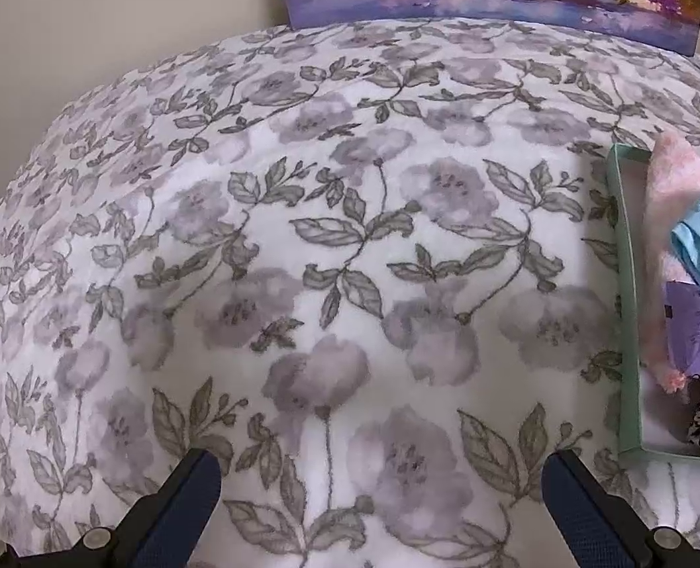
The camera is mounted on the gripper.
Q1. Please report the distance between the lens and point (211, 29).
A1. Estimated at 54.6 cm.

Q2. Where along the depth axis is point (289, 26), counting from the camera?
A2. Maybe 51.2 cm.

Q3. Depth estimate for point (252, 264), please.
A3. That's 29.0 cm.

